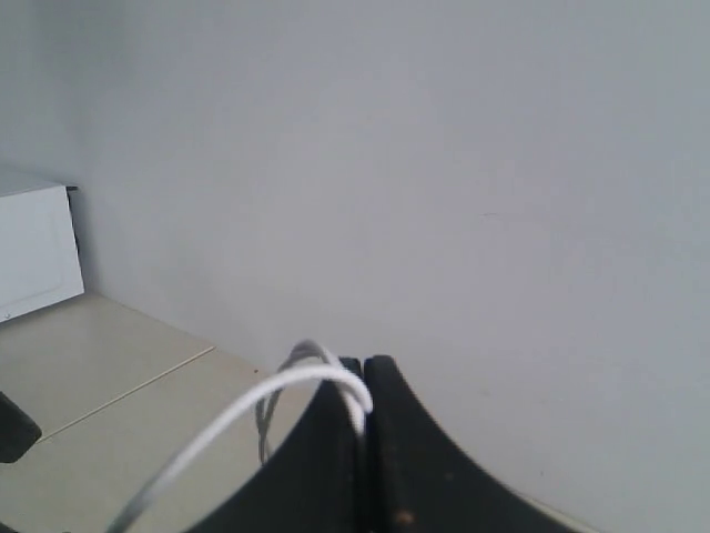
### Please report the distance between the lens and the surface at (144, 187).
1.01m.

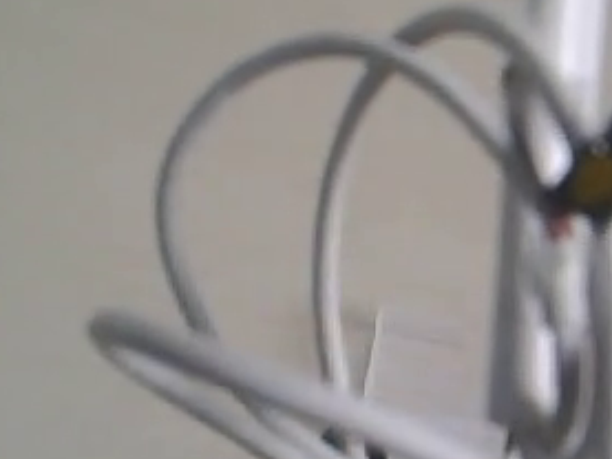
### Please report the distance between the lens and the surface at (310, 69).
0.38m.

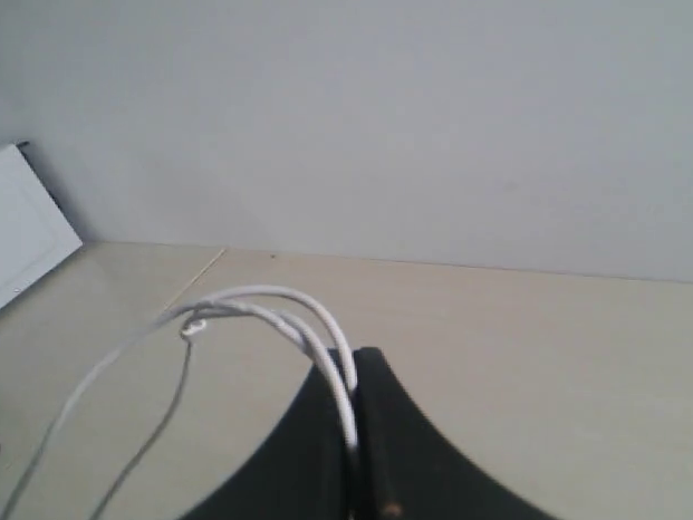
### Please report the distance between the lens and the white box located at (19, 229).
1.08m.

